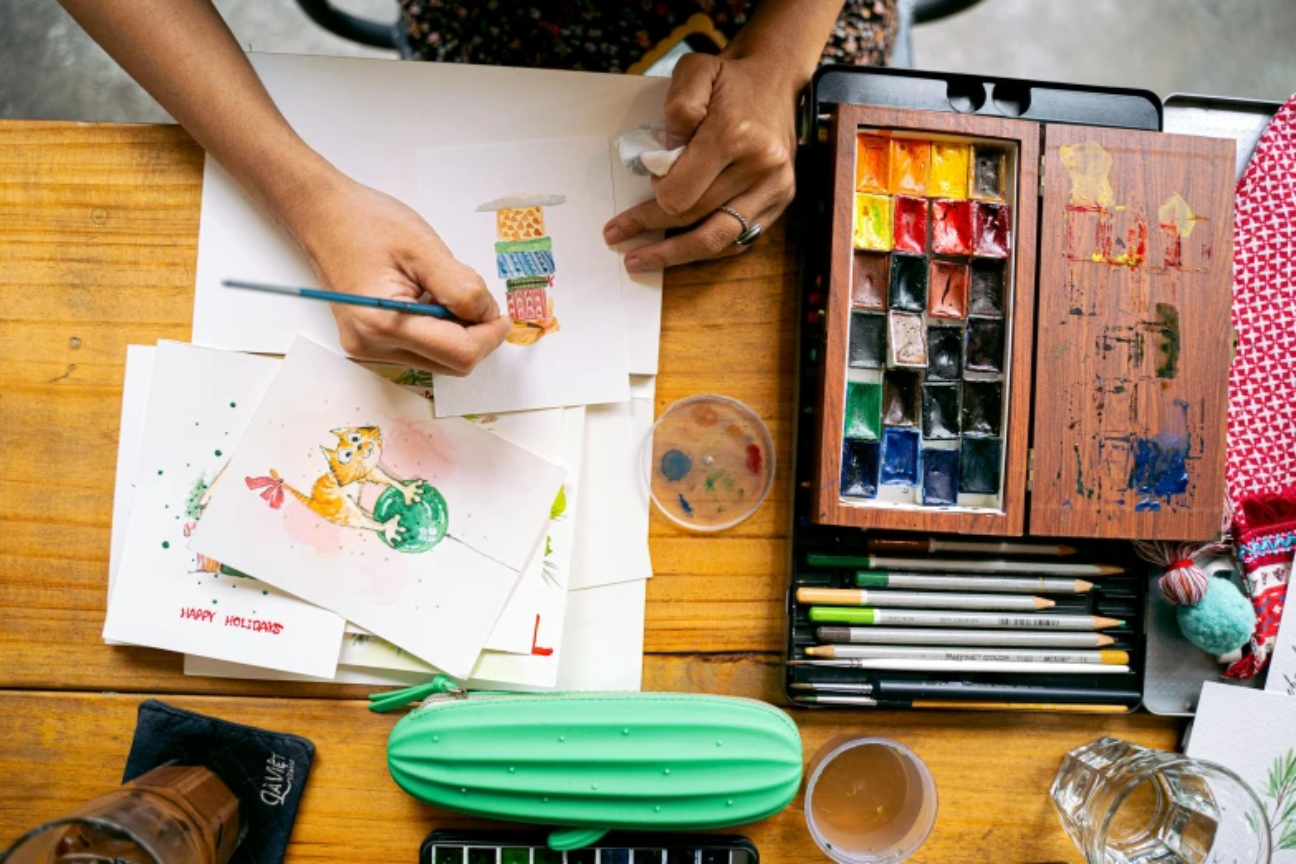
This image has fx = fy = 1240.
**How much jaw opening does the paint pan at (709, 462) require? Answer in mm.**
65 mm

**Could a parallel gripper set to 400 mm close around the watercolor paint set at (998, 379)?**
yes

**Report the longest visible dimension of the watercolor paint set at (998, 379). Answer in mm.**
300 mm

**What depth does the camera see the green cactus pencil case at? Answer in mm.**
572 mm

